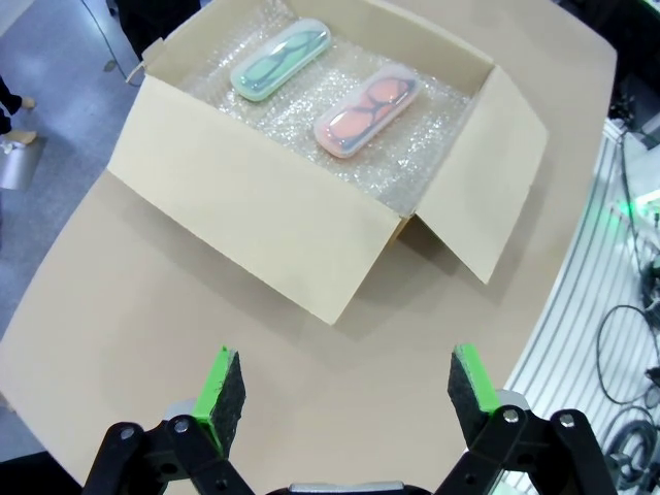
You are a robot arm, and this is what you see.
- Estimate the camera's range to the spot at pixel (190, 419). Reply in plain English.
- The spot at pixel (190, 419) appears at a camera distance of 9.9 cm.
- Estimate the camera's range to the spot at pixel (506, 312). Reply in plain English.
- The spot at pixel (506, 312) appears at a camera distance of 41.9 cm.
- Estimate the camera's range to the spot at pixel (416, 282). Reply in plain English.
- The spot at pixel (416, 282) appears at a camera distance of 42.5 cm.
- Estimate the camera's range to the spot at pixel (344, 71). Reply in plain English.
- The spot at pixel (344, 71) appears at a camera distance of 48.3 cm.
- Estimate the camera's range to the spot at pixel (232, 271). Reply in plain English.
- The spot at pixel (232, 271) appears at a camera distance of 42.1 cm.
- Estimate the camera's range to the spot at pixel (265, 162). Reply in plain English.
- The spot at pixel (265, 162) appears at a camera distance of 35.2 cm.
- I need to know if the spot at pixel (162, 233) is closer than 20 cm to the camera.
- No.
